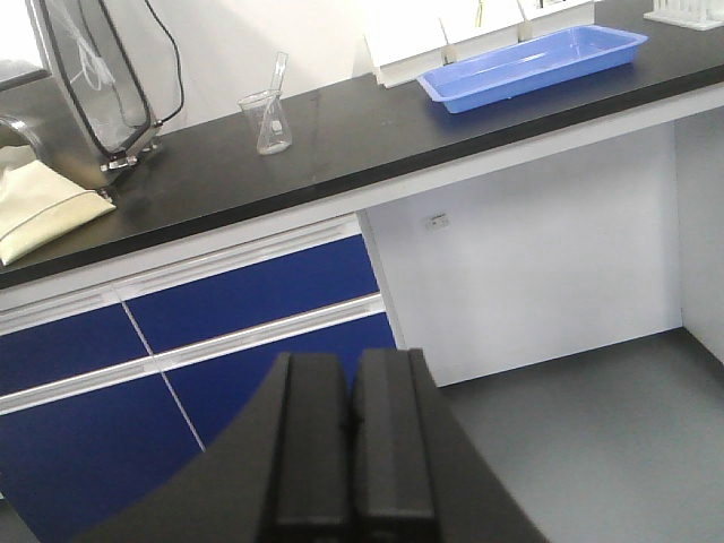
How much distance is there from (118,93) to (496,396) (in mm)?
1115

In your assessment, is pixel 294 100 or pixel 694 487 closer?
pixel 694 487

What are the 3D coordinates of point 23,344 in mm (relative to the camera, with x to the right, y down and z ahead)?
(-536, 158, 907)

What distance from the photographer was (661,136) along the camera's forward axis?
3.823 feet

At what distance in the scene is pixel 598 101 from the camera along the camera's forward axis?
769 millimetres

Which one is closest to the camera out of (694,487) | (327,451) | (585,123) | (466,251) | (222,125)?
(327,451)

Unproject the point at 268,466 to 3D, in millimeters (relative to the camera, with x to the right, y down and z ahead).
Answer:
(-12, 31, 78)

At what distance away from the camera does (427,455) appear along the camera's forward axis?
83 mm

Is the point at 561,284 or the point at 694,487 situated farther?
the point at 561,284

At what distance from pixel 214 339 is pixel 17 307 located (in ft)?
0.997

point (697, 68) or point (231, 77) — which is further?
point (231, 77)

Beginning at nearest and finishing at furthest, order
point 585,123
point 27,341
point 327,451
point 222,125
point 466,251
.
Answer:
point 327,451 < point 585,123 < point 27,341 < point 466,251 < point 222,125

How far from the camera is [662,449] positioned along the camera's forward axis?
1.101 metres

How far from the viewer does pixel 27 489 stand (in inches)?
40.62

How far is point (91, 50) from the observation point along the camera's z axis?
1.181 metres

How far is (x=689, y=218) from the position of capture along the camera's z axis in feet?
3.874

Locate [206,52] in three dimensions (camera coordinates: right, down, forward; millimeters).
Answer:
(-376, -490, 1421)

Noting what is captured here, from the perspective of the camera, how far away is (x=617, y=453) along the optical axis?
3.672 feet

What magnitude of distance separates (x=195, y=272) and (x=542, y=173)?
73.8 cm

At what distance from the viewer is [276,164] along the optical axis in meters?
0.940

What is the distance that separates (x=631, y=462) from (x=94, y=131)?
116.8 cm

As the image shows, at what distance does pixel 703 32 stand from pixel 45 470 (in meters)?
1.355

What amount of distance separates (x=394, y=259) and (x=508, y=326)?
332 mm
